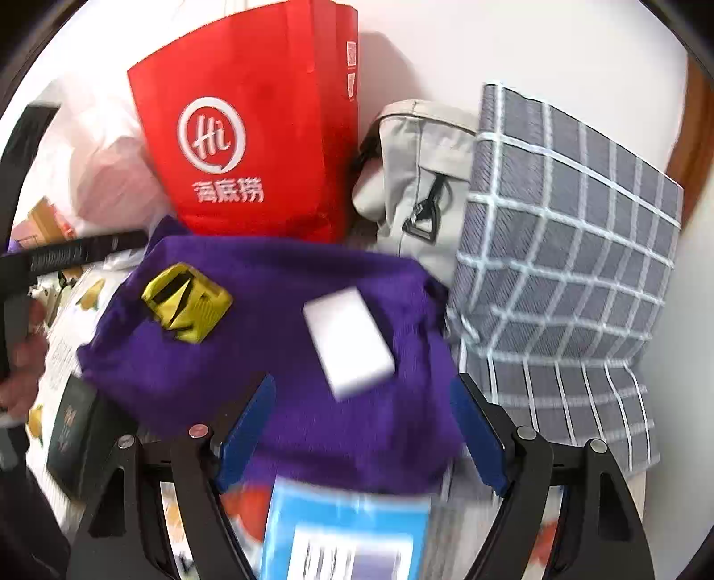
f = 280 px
**From where the camera stands, is the light grey fabric bag located at x=424, y=177 or the grey cushion located at x=566, y=268 closer? Reply in plain English.**
Looks like the grey cushion.

**How far into the scene is the sponge block located at x=350, y=341, counting from the camera? Reply in plain English.**
Roughly 20.8 cm from the viewpoint.

**Tell me the distance between the camera and the blue printed box located at x=342, y=535. Reply in plain English.**
Approximately 10.6 cm.

**Work out how far the sponge block located at x=350, y=341 is from the grey cushion located at x=566, y=268. Reply in plain English.**
Around 17.9 cm.

**Could you estimate how far the surface at x=282, y=468 is from the camera? Reply in plain English.**
Approximately 14.9 cm.

**For this image, determine the depth of the surface at x=521, y=446. Reply in plain English.**
Approximately 6.3 cm.

**Determine whether the surface at x=424, y=524 or the surface at x=431, y=285 is closer to the camera. Reply in plain English.**
The surface at x=424, y=524, it seems.

**Tell me how far into the scene the surface at x=308, y=177 sits, measured from the camera. Reply in plain English.**
Estimated at 22.8 cm.

